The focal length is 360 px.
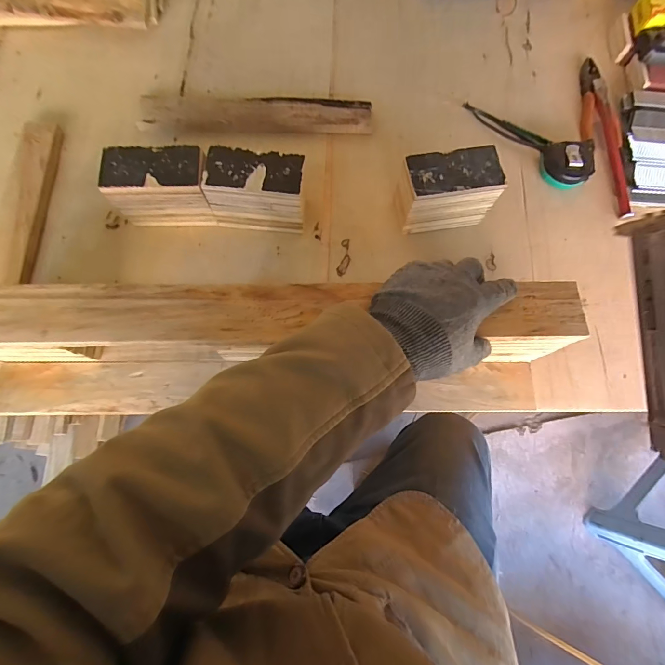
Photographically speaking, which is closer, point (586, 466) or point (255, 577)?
point (255, 577)

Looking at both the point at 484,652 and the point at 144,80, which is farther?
the point at 144,80

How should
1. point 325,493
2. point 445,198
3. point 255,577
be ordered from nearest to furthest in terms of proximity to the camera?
1. point 255,577
2. point 445,198
3. point 325,493

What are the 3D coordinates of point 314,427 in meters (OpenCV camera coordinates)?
(-0.012, 0.063, 0.239)

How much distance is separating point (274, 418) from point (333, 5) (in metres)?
0.722

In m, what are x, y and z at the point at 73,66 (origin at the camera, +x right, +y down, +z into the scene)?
(-0.411, -0.421, 0.570)

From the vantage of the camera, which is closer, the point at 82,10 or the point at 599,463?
the point at 82,10

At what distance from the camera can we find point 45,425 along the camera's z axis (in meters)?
0.893

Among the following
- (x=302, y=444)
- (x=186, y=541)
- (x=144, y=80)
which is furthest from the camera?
(x=144, y=80)

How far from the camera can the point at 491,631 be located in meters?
0.394

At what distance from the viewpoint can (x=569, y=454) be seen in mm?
1009

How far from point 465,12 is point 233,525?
0.823m

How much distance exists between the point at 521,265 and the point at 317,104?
0.384m

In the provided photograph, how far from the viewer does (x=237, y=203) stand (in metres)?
0.456

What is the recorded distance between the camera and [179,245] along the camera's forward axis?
1.645ft

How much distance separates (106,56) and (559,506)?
1397 mm

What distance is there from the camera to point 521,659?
89.9 cm

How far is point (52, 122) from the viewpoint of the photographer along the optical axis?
1.761ft

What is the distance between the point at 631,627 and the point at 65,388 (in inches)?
53.38

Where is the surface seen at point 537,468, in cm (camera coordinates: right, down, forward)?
(57.0, 37.7, 100.0)

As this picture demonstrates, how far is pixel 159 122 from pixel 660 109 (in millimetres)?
746

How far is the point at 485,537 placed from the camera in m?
0.493

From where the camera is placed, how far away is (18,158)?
51.0 cm
